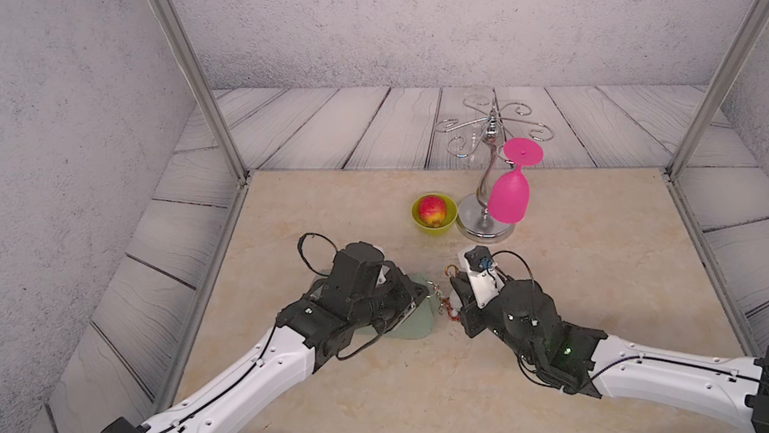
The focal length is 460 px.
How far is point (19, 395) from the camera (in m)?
0.605
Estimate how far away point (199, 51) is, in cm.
100.6
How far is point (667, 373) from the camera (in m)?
0.513
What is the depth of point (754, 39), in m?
0.956
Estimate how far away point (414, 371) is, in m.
0.894
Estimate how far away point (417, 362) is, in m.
0.899
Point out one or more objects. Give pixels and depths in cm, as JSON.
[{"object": "silver metal glass rack", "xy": [491, 119], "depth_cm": 90.6}, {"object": "pink plastic wine glass", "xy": [510, 193], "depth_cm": 91.1}]
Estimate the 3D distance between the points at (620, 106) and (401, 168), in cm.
58.0
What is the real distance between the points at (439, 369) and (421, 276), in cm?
21.1
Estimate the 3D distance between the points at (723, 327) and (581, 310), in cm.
28.6
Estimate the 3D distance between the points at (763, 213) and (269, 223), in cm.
110.2
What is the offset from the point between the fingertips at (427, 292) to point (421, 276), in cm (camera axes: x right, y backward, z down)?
-1.1, -0.5, -2.7
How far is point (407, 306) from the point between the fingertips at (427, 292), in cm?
10.7
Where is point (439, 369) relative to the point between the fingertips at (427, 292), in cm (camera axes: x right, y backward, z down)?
2.2, -8.5, 16.6
